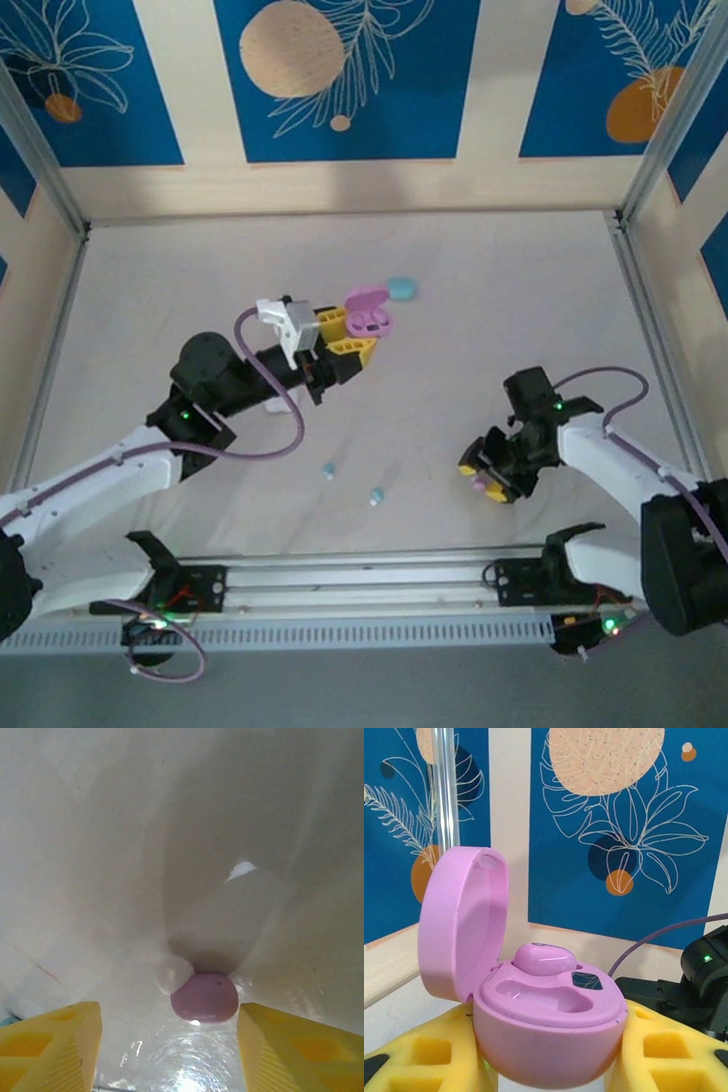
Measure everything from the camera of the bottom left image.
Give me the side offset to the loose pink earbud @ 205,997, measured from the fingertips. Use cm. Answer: 1.0 centimetres right.
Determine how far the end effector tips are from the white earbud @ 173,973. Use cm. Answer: 1.4 centimetres.
